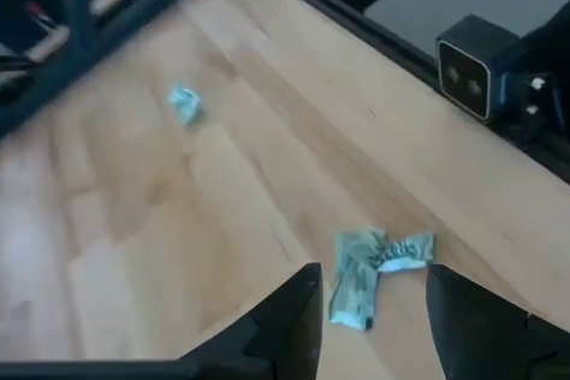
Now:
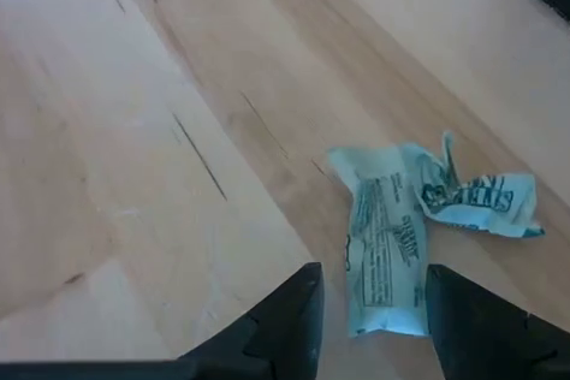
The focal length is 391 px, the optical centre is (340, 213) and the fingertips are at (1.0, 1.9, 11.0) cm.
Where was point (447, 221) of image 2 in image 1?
[387, 266]
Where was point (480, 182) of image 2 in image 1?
[393, 245]
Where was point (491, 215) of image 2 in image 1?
[407, 260]
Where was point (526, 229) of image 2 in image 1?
[426, 261]
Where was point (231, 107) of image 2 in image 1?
[295, 220]
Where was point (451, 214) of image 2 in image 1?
[386, 266]
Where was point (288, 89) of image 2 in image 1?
[320, 205]
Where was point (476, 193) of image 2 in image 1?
[396, 251]
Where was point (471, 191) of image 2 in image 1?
[393, 251]
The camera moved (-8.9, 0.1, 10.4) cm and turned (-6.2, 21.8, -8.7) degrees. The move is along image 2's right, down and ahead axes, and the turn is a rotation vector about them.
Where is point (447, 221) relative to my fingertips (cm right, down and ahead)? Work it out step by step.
Same point in image 1: (387, 266)
Lens distortion: small
Corrected for the turn = (387, 266) rotated by (6.2, -21.8, 8.7) degrees = (231, 219)
Shift in x = 231 - 447 = -216 px
Pixels from centre = 231 - 340 = -109 px
Depth = (focal length * move right - pixels from centre * move ahead) / shift = (391 * (-8.9) - (-109) * 10.4) / (-216) = (-3479.9 - (-1133.6)) / (-216) = -2346.3 / (-216) = 10.9 cm
Right of the camera = (x - centre x) * depth / focal length = (447 - 340) * 10.9 / 391 = 3.0 cm
Down from the camera = (y - centre y) * depth / focal length = (221 - 213) * 10.9 / 391 = 0.2 cm
Offset = (right, down, depth) - fingertips = (3.0, 0.2, 10.9) - (1.0, 1.9, 11.0) = (2.0, -1.7, -0.1) cm
Between the fingers? maybe
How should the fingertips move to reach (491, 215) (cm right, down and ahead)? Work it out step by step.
Same point in image 1: (407, 260)
Lens distortion: small
Corrected for the turn = (407, 260) rotated by (6.2, -21.8, 8.7) degrees = (252, 216)
Shift in x = 252 - 491 = -239 px
Pixels from centre = 252 - 340 = -88 px
Depth = (focal length * move right - pixels from centre * move ahead) / shift = (391 * (-8.9) - (-88) * 10.4) / (-239) = (-3479.9 - (-915.2)) / (-239) = -2564.7 / (-239) = 10.7 cm
Right of the camera = (x - centre x) * depth / focal length = (491 - 340) * 10.7 / 391 = 4.1 cm
Down from the camera = (y - centre y) * depth / focal length = (215 - 213) * 10.7 / 391 = 0.1 cm
Offset = (right, down, depth) - fingertips = (4.1, 0.1, 10.7) - (1.0, 1.9, 11.0) = (3.1, -1.8, -0.3) cm
Between the fingers? maybe
